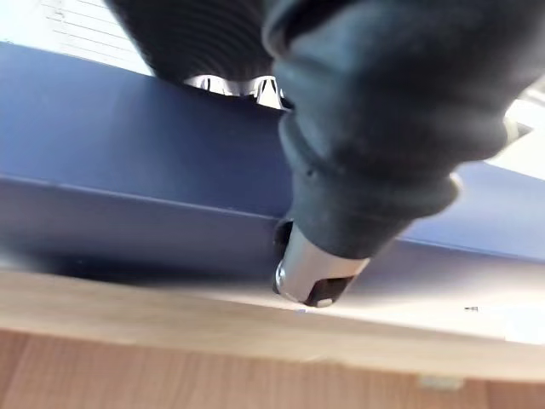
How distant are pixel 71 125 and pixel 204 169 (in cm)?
4.4

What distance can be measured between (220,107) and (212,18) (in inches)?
1.40

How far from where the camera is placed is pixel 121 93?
92 mm

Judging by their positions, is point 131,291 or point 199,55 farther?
point 131,291

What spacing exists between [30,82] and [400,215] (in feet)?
0.396

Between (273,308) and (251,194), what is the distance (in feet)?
0.140

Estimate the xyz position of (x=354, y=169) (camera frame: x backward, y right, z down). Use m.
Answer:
(-0.059, 0.017, -0.010)

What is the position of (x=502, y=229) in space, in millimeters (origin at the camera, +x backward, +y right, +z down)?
(-119, 102, 8)

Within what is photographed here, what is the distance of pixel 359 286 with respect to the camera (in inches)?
5.09

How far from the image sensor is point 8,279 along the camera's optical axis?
9.6 cm

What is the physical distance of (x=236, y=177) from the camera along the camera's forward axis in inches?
3.47

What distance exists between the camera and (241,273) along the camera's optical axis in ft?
0.366

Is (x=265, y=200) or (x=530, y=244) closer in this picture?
(x=265, y=200)

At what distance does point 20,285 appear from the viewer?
0.326ft

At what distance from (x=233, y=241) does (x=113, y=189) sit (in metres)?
0.041

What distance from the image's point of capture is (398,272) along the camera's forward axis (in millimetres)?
122

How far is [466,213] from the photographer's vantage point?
116mm

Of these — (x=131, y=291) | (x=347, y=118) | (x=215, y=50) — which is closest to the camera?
(x=347, y=118)

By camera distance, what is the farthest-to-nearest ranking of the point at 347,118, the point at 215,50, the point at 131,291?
1. the point at 131,291
2. the point at 215,50
3. the point at 347,118

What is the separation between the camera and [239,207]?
84mm

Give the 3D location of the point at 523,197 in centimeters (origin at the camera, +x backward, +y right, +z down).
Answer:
(-13.1, 12.3, -0.8)

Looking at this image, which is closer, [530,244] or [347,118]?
[347,118]

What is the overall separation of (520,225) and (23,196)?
0.195 m
